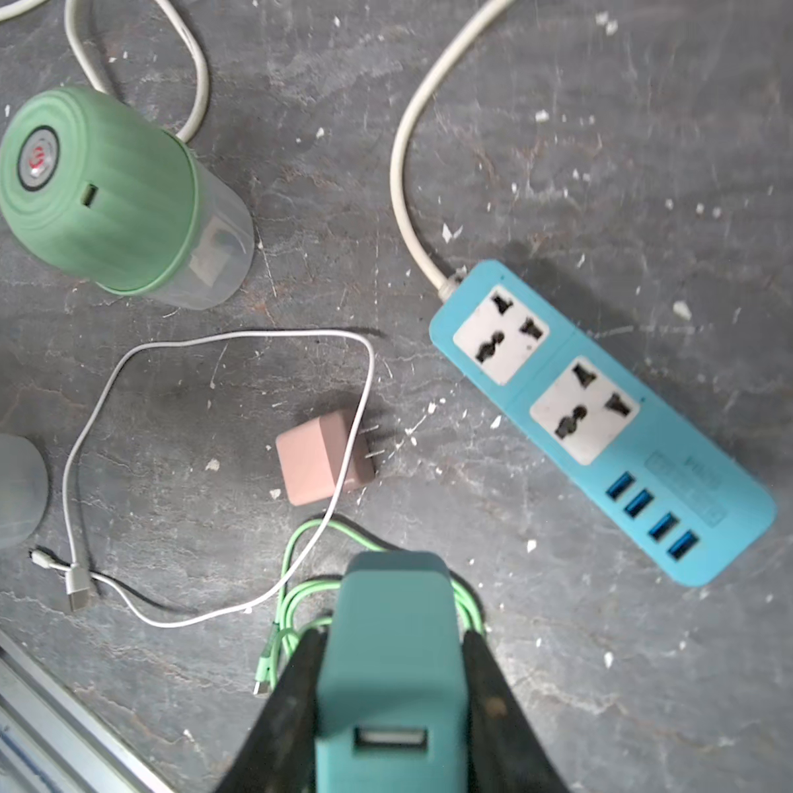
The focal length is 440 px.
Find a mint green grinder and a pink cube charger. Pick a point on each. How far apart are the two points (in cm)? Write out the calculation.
Mint green grinder: at (111, 202), depth ≈ 20.3 cm
Pink cube charger: at (314, 444), depth ≈ 24.5 cm
Difference across the image ≈ 13.6 cm
Depth difference = 24.5 − 20.3 = 4.2 cm
Straight-line distance = √(difference across the image² + depth difference²) = √(13.6² + 4.2²) = 14.2 cm
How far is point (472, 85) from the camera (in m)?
0.256
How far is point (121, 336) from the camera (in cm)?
33.5
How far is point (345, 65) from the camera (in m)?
0.285
